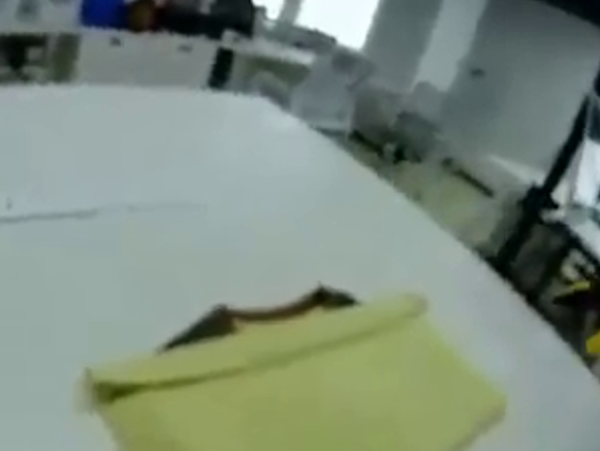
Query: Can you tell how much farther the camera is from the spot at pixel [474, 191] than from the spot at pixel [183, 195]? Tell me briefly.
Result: Around 426.2 centimeters deeper.
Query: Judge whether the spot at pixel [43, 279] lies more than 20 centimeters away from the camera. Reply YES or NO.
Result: YES.
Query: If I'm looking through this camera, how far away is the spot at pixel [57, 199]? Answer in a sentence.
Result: The spot at pixel [57, 199] sits about 44.5 centimeters away.
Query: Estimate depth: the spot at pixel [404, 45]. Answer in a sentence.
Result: It's about 402.4 centimeters away.
